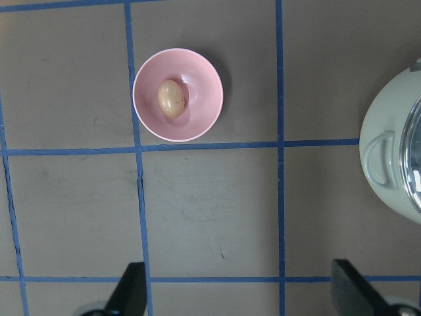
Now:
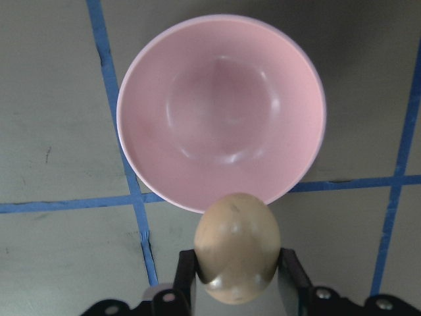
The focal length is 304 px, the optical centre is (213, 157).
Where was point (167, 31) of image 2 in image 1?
[157, 54]
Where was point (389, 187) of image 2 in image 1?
[276, 148]
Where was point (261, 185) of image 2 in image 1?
[199, 130]
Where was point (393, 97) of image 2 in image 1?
[269, 96]
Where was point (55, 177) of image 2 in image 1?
[96, 134]
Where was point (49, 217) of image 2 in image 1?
[88, 159]
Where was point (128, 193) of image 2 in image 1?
[133, 145]
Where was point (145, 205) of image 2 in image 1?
[142, 153]
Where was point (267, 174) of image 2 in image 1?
[202, 125]
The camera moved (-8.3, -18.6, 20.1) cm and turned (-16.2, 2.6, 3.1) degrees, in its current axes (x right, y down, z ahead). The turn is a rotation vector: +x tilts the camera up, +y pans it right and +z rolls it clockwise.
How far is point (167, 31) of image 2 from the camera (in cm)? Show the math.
Match in image 1: (157, 54)
Lens distortion: small
Without the rotation = (157, 54) rotated by (16.2, -2.6, -3.1) degrees = (124, -53)
Disparity in y = -53 - 31 = -84 px
Pixels from centre = -53 - 157 = -210 px
Depth = (focal length * move down - pixels from centre * move ahead) / disparity = (304 * (-18.6) - (-210) * 20.1) / (-84) = (-5654.4 - (-4221)) / (-84) = -1433.4 / (-84) = 17.1 cm
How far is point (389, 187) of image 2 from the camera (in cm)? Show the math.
Match in image 1: (276, 148)
Lens distortion: small
Without the rotation = (276, 148) rotated by (16.2, -2.6, -3.1) degrees = (262, 56)
Disparity in y = 56 - 187 = -131 px
Pixels from centre = 56 - 157 = -101 px
Depth = (focal length * move down - pixels from centre * move ahead) / disparity = (304 * (-18.6) - (-101) * 20.1) / (-131) = (-5654.4 - (-2030.1)) / (-131) = -3624.3 / (-131) = 27.7 cm
